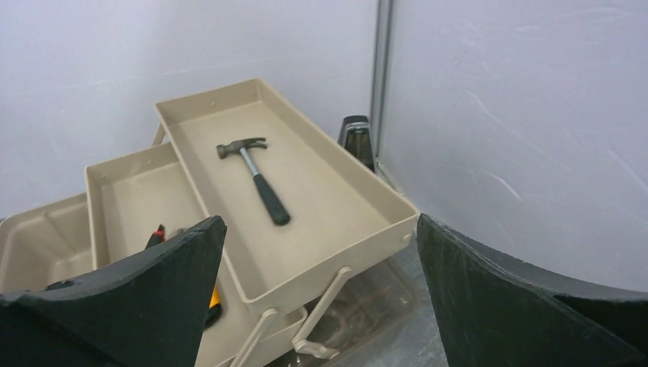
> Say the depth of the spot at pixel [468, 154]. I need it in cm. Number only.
48.3
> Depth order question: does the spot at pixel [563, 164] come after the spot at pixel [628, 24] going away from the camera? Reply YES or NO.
YES
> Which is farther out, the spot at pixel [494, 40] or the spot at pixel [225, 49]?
spot at pixel [225, 49]
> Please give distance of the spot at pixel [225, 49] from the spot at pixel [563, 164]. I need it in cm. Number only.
52.9
